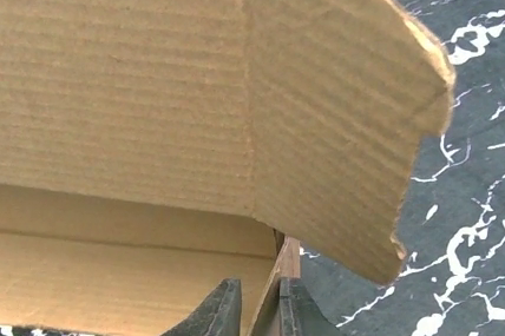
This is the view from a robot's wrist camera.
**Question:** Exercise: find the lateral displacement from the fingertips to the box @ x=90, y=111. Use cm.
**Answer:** Left: 3.9 centimetres.

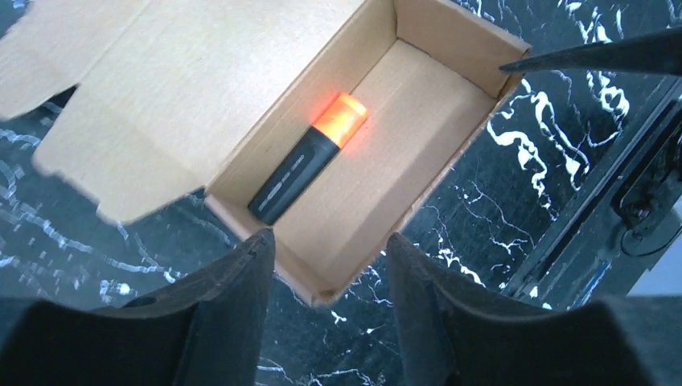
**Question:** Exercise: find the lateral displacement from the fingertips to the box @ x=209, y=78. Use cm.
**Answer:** Left: 7.0 centimetres.

